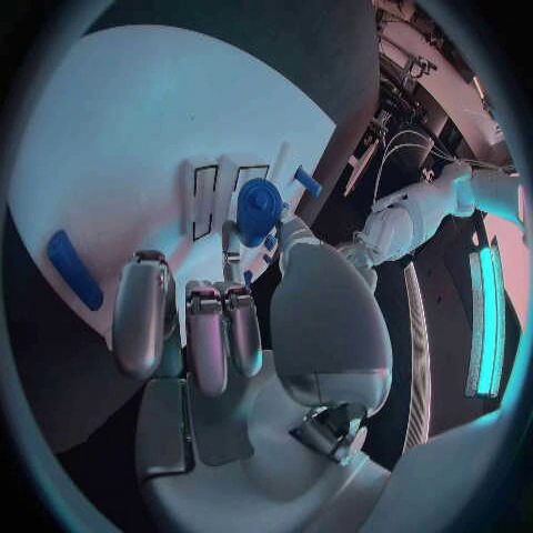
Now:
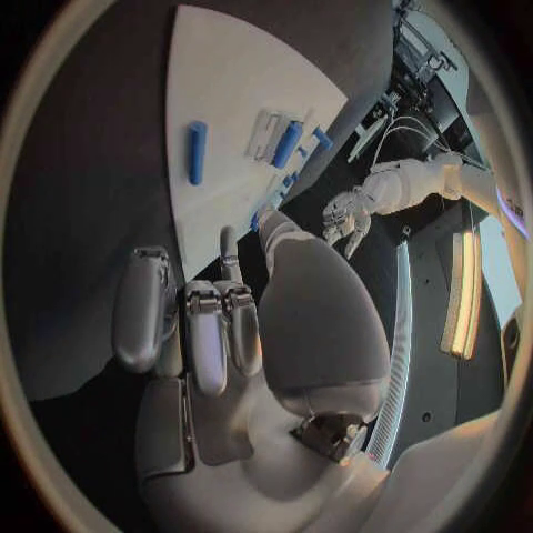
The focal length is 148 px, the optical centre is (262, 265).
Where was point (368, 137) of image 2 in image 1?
[361, 167]
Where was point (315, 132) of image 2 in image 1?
[297, 176]
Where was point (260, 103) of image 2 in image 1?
[172, 158]
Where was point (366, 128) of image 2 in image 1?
[359, 158]
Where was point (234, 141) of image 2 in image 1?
[149, 228]
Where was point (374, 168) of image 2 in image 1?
[376, 205]
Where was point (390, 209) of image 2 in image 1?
[401, 252]
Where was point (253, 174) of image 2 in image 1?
[211, 253]
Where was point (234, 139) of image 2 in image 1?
[148, 225]
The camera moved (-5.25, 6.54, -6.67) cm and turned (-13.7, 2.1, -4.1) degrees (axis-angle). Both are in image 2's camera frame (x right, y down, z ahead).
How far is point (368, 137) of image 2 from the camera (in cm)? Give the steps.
Same point in image 1: (361, 167)
Lens distortion: too large to triangulate
Depth: about 101.6 cm
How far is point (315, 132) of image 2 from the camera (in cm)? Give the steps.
Same point in image 1: (297, 176)
Lens distortion: too large to triangulate
Depth: about 24.4 cm
